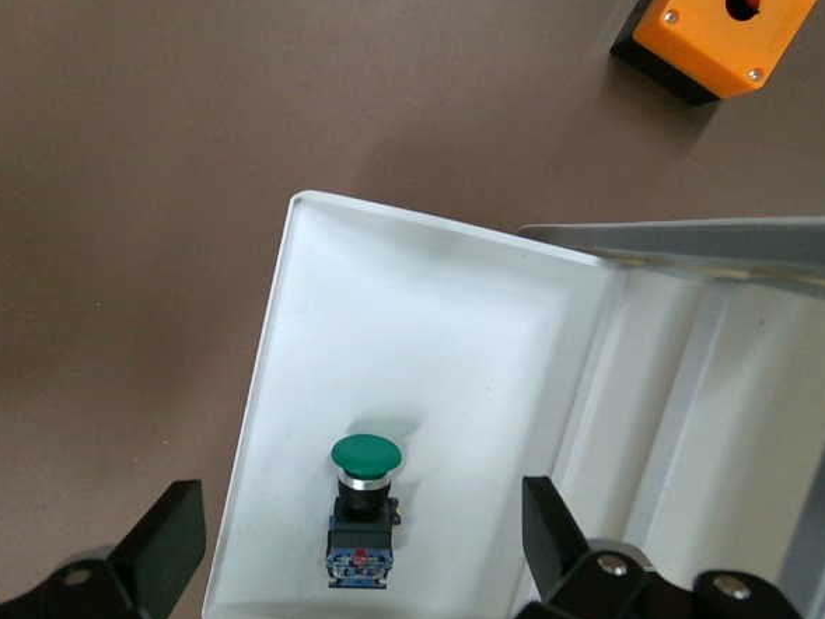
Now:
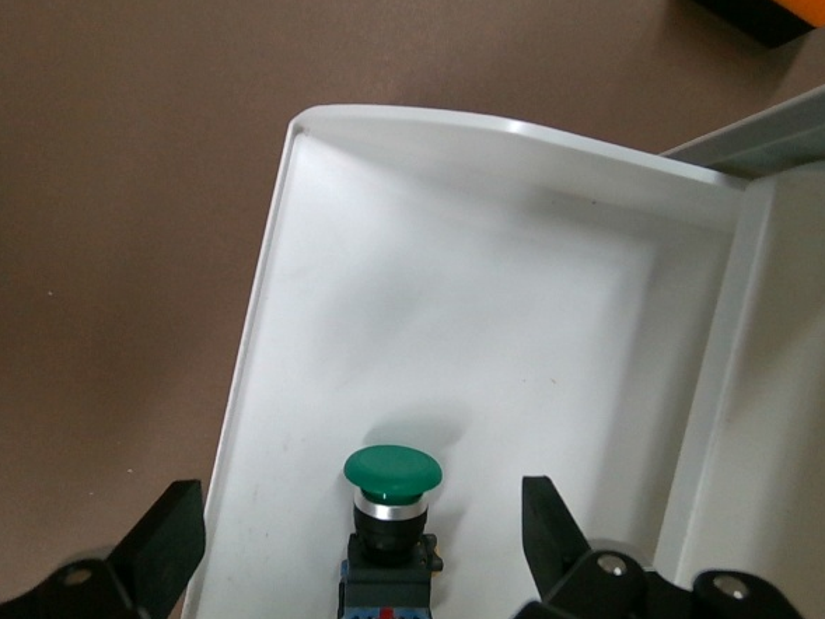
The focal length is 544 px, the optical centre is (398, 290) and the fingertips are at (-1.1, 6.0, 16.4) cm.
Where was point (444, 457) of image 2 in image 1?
[405, 443]
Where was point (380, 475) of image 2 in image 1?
[356, 459]
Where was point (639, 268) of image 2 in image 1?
[555, 306]
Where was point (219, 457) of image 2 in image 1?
[240, 443]
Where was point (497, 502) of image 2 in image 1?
[445, 476]
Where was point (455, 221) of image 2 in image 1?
[417, 271]
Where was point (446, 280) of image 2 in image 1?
[409, 315]
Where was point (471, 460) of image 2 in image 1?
[425, 445]
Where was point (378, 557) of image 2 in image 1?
[355, 515]
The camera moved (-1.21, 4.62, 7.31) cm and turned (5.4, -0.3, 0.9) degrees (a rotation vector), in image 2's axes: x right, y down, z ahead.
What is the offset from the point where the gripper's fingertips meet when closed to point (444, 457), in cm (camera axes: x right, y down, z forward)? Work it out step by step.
Same point in image 1: (405, 443)
Lens distortion: small
With the camera's turn undone = (405, 443) rotated by (-5.4, 0.3, -0.9) degrees = (411, 500)
Parallax in y = 500 - 457 = 43 px
Pixels from centre = 500 - 290 = 210 px
Depth = (focal length × move down - pixels from centre × move ahead) / parallax = (544 × 4.62 - 210 × 7.31) / 43 = (2513.28 - 1535.1) / 43 = 978.18 / 43 = 22.7 cm
Right of the camera = (x - centre x) × depth / focal length = (444 - 398) × 22.7 / 544 = 1.9 cm
Down from the camera = (y - centre y) × depth / focal length = (457 - 290) × 22.7 / 544 = 7.0 cm
From the fingertips = (right, down, depth) - fingertips = (1.9, 7.0, 22.7) - (-1.1, 6.0, 16.4) = (3.0, 1.0, 6.3) cm
Is that point where the fingertips would close? no
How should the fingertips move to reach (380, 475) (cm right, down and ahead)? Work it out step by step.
Same point in image 1: (356, 459)
Lens distortion: small
With the camera's turn undone = (356, 459) rotated by (-5.4, 0.3, -0.9) degrees = (361, 518)
Parallax in y = 518 - 475 = 43 px
Pixels from centre = 518 - 290 = 228 px
Depth = (focal length × move down - pixels from centre × move ahead) / parallax = (544 × 4.62 - 228 × 7.31) / 43 = (2513.28 - 1666.68) / 43 = 846.6 / 43 = 19.7 cm
Right of the camera = (x - centre x) × depth / focal length = (380 - 398) × 19.7 / 544 = -0.7 cm
Down from the camera = (y - centre y) × depth / focal length = (475 - 290) × 19.7 / 544 = 6.7 cm
From the fingertips = (right, down, depth) - fingertips = (-0.7, 6.7, 19.7) - (-1.1, 6.0, 16.4) = (0.4, 0.7, 3.3) cm
Is that point where the fingertips would close? no
